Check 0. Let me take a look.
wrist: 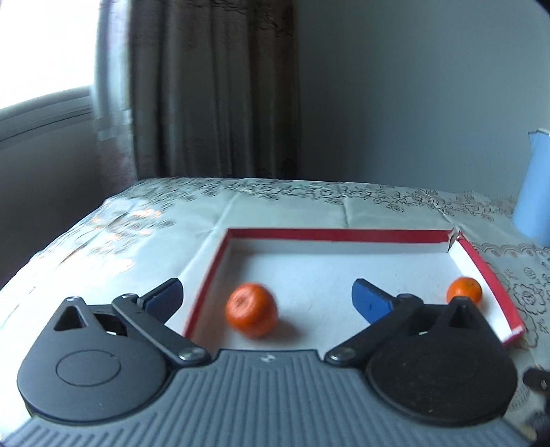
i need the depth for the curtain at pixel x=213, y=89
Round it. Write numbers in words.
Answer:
Seventy-three centimetres.
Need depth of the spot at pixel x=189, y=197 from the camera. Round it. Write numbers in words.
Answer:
Forty-eight centimetres.
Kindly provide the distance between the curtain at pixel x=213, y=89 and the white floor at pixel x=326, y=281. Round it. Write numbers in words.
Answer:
Seventy centimetres.
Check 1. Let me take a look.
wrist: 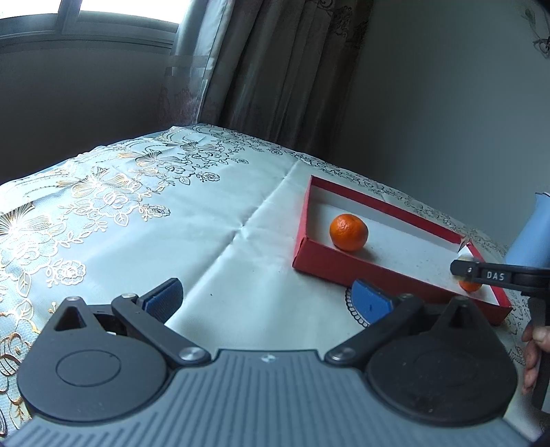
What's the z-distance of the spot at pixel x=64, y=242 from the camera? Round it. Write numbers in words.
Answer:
Sixteen centimetres.
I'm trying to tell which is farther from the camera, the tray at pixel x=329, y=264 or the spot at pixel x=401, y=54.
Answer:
The spot at pixel x=401, y=54.
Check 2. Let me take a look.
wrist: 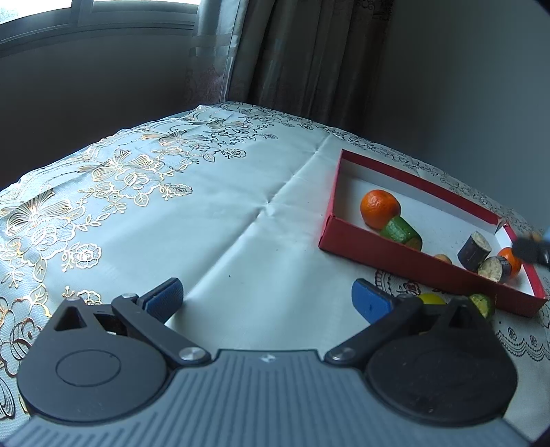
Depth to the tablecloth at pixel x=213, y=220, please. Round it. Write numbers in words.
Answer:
Twenty-two centimetres.
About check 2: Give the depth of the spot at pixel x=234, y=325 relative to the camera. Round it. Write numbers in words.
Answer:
Fourteen centimetres.
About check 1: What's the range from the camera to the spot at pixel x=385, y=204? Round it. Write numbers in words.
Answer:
Thirty-seven centimetres.
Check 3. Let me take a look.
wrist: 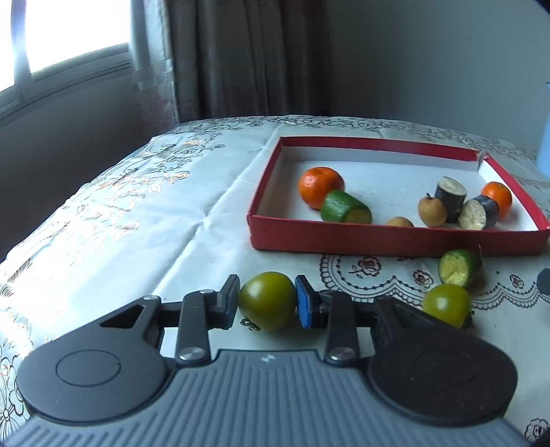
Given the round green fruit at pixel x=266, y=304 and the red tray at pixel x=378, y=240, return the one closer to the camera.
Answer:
The round green fruit.
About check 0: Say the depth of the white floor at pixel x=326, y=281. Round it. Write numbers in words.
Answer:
Twenty-seven centimetres.
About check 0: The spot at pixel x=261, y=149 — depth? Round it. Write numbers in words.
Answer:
One hundred twelve centimetres.
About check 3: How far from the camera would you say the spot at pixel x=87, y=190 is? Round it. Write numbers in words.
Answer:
Thirty-five centimetres.
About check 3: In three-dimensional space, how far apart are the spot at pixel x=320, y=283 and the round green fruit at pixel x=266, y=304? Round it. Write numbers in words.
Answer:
Six centimetres.
